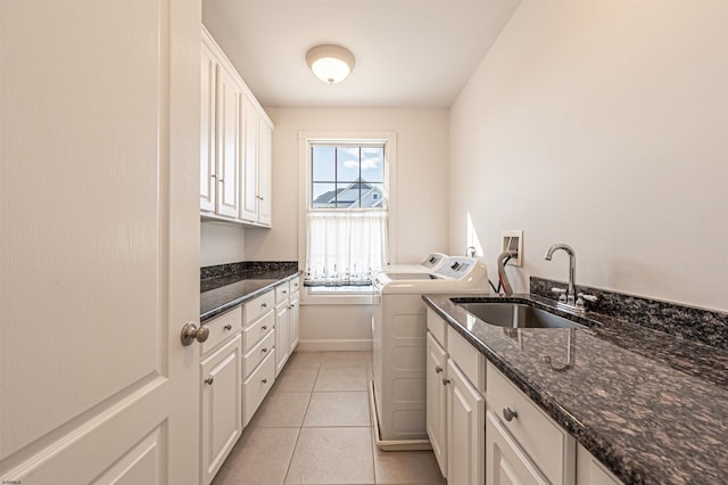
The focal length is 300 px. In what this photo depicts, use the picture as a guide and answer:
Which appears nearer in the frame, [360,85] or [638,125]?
[638,125]

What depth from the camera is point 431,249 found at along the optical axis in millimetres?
3180

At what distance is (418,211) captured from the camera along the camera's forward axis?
10.5 feet

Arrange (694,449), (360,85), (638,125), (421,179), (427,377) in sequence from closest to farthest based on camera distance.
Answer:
(694,449) → (638,125) → (427,377) → (360,85) → (421,179)

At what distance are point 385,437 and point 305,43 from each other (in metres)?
2.60

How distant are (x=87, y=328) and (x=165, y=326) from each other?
0.67 feet

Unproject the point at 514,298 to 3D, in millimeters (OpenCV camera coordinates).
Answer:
(758, 283, 1511)

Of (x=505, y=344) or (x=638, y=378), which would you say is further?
(x=505, y=344)

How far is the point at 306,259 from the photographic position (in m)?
3.15

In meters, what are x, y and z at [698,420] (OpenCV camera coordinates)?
(0.52, 0.27, 0.46)

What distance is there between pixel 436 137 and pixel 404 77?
0.79 m

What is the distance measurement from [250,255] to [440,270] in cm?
196

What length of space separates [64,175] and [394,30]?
212 centimetres

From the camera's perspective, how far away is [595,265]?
1.22 m

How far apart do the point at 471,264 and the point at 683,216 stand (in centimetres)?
102

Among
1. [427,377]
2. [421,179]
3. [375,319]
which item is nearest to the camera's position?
[427,377]

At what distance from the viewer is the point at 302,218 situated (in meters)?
3.14

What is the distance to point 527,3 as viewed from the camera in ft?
5.62

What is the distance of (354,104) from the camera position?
3.06 metres

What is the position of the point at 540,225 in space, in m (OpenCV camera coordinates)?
(0.93, -0.09, 1.58)

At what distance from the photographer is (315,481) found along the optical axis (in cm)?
145

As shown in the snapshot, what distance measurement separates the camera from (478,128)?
2416mm

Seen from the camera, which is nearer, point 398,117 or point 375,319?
point 375,319
